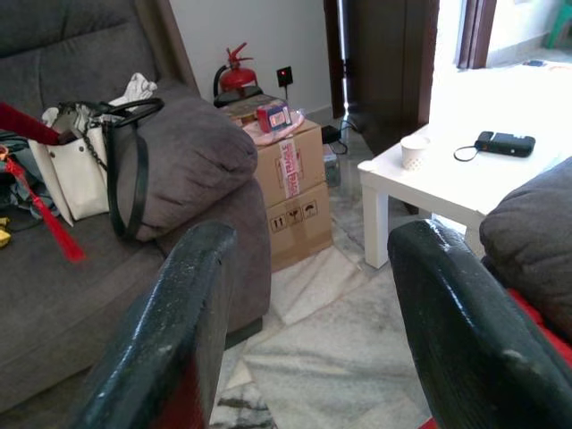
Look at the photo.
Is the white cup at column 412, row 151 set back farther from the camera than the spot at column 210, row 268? Yes.
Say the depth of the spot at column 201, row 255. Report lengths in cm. 7.6 centimeters, roughly.
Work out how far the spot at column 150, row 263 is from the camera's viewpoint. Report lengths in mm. Roughly 682 millimeters from the viewpoint.
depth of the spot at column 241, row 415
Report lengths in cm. Maybe 81.6 centimeters.
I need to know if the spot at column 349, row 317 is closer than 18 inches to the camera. No.
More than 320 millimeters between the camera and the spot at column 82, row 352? Yes.
